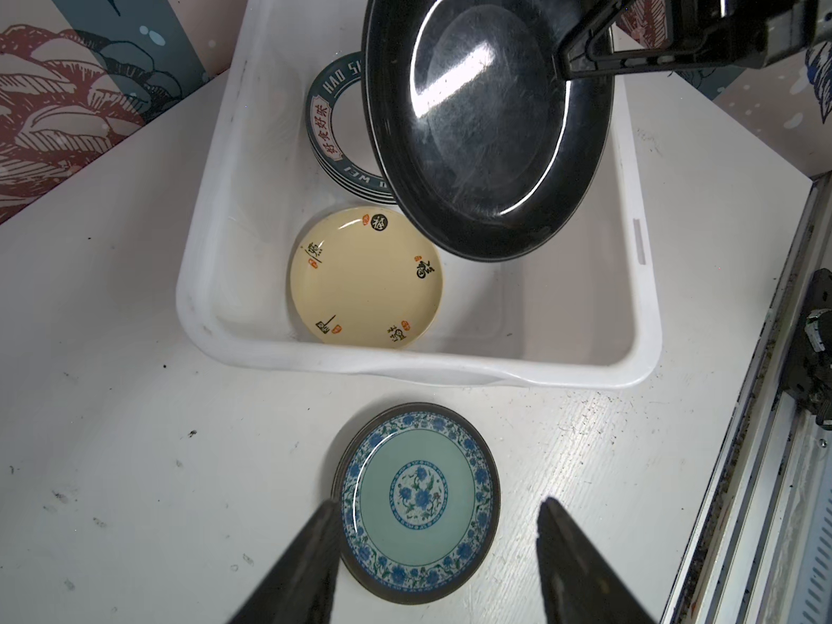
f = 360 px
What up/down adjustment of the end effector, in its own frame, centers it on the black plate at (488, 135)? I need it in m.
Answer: up: 0.080
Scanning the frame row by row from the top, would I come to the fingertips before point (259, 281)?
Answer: no
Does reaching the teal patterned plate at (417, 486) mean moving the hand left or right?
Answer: left
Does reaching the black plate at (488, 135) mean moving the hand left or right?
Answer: right
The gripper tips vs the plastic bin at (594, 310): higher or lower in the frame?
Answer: lower
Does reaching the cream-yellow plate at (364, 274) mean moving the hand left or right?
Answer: left
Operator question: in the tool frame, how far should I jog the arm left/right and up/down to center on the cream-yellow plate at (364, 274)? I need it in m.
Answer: left: 0.072, down: 0.049
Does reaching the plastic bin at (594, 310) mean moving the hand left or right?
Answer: right
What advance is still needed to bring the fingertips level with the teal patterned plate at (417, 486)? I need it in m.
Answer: 0.168
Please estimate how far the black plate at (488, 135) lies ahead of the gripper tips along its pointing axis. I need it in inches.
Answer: 5.8
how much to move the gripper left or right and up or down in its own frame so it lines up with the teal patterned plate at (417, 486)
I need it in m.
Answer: left: 0.016, down: 0.199
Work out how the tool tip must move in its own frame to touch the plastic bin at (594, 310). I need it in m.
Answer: right: 0.135, down: 0.048, forward: 0.207
